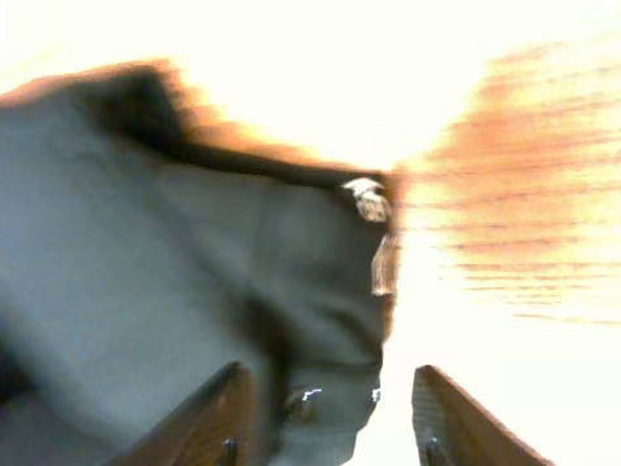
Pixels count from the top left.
the depth at the garment at pixel (141,260)? -> 167 mm
what is distance of the logo at pixel (369,198) to the camera -> 168 mm
i need the depth for the spot at pixel (545,75) -> 134 mm
Estimate the true distance between the garment at pixel (141,260) and the logo at pixel (369,198). -> 93 mm
what's the real distance the spot at pixel (193,143) to the spot at pixel (545,75) -> 137 mm
How far does the camera sit from the spot at pixel (431,285)? -> 178 mm
what depth is the spot at pixel (531,268) at -> 162 mm
